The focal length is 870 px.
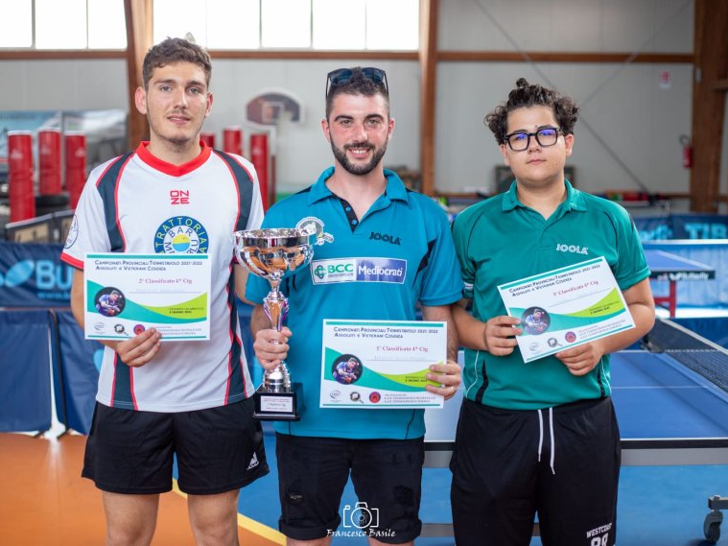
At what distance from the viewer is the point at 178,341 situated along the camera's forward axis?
2910 millimetres

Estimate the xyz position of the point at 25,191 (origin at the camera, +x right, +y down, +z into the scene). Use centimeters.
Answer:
(-545, -131, 1397)

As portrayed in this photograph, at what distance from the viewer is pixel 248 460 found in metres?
3.03

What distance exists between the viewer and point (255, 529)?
4.82 meters

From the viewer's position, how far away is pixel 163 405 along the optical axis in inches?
116

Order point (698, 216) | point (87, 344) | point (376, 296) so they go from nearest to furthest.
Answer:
point (376, 296) < point (87, 344) < point (698, 216)

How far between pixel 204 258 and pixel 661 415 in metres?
2.06

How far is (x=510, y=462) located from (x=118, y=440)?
131cm

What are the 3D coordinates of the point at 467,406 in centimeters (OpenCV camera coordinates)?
(35, 44, 290)

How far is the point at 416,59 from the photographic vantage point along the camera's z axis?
60.8 ft

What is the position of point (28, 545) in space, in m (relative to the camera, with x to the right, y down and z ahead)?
(-1.80, 1.46, 4.65)

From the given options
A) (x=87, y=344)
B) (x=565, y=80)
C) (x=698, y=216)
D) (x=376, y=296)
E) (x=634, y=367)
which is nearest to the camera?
(x=376, y=296)

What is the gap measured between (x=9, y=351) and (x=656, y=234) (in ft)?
30.6

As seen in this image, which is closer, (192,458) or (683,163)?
(192,458)

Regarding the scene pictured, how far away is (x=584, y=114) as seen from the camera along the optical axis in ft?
61.0

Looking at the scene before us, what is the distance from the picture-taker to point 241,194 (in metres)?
3.03

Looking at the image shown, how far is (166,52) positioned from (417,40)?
642 inches

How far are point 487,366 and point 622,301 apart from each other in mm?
472

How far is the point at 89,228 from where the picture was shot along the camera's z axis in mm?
2936

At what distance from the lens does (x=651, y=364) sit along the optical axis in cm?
456

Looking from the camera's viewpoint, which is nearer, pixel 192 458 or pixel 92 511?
pixel 192 458

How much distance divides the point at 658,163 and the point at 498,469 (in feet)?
57.2
